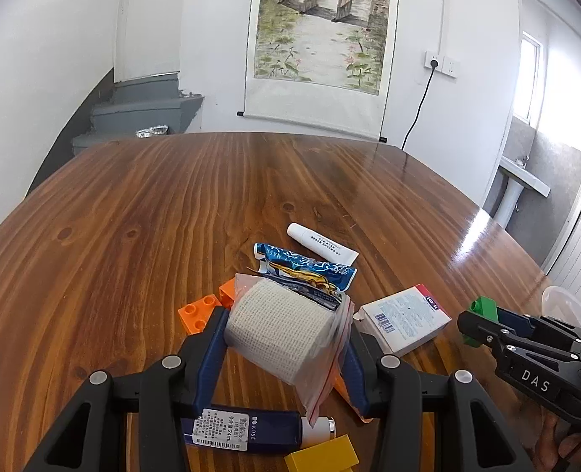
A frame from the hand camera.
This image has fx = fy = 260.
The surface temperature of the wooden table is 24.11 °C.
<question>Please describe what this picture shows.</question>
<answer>A black gripper is positioned over a glossy brown wooden table bearing assorted small items, including tubes, a white box and colourful blocks, with stairs and a hanging scroll in the background.</answer>
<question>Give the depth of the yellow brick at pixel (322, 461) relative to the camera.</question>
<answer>90mm</answer>
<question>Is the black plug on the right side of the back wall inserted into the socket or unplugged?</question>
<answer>The black plug is inserted into the socket.</answer>
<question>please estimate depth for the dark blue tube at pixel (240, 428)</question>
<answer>108mm</answer>
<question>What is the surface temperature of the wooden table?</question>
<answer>24.11 °C</answer>
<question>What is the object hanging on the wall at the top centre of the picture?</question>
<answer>A hanging scroll painting</answer>
